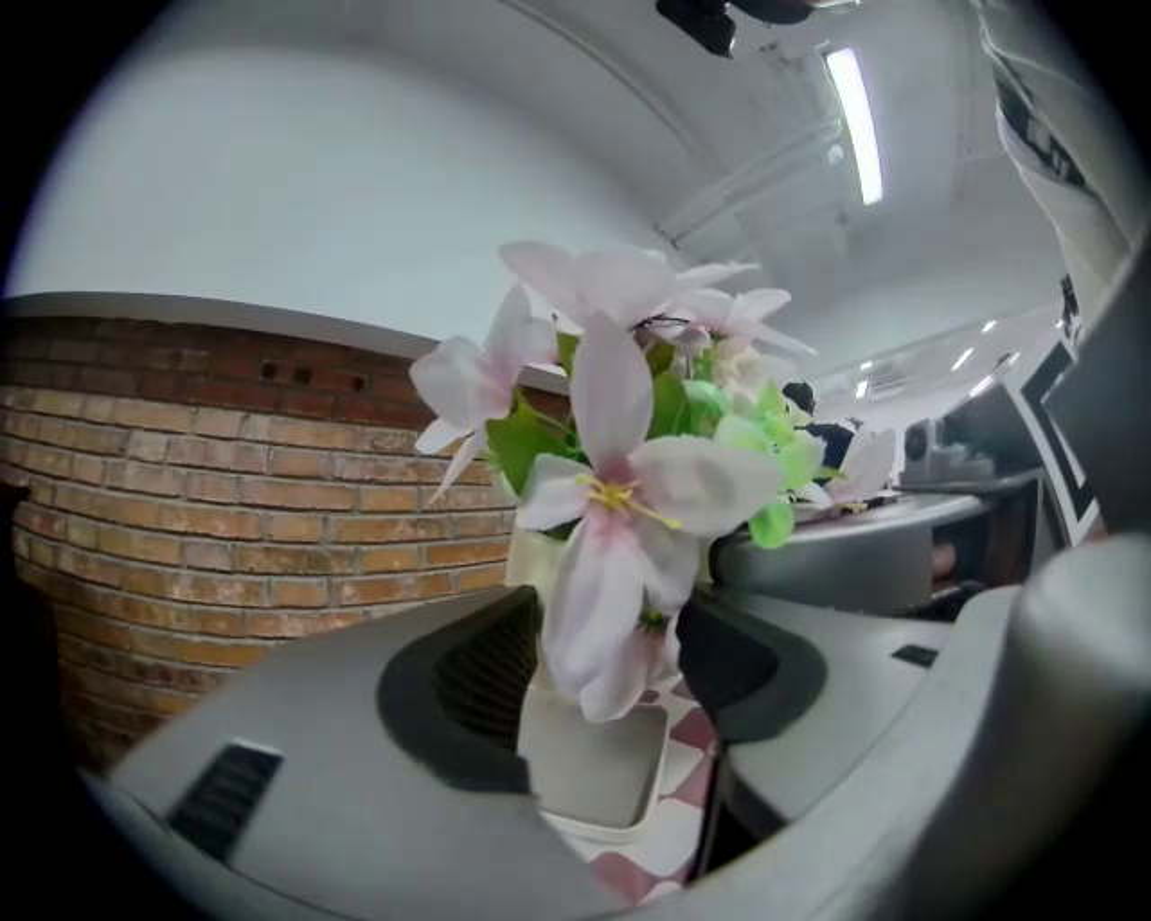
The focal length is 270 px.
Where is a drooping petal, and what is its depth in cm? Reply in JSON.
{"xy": [553, 500], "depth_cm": 8.6}
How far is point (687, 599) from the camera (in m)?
0.079
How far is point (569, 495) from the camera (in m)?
0.085
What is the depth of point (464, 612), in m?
0.065
